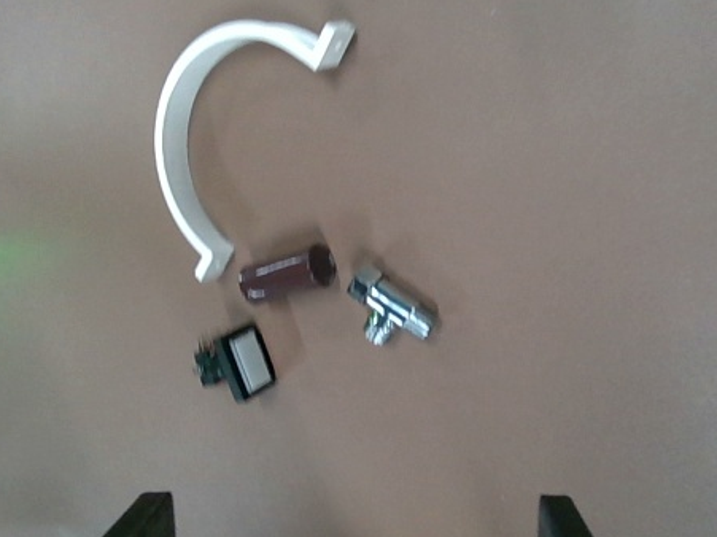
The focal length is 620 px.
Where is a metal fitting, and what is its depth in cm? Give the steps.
Position in the image: (395, 309)
Edge pixels: (367, 337), (403, 290)
Apparent span = √((403 - 367)² + (337 - 290)²) = 59 px
Real span ≈ 3.9 cm
Depth = focal length · real span / apparent span = 620 · 3.9 / 59 = 41.0 cm
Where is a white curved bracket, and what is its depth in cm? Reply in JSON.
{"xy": [320, 51], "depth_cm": 35.0}
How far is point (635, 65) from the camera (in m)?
0.31
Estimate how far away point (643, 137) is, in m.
0.32
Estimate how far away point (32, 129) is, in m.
0.49
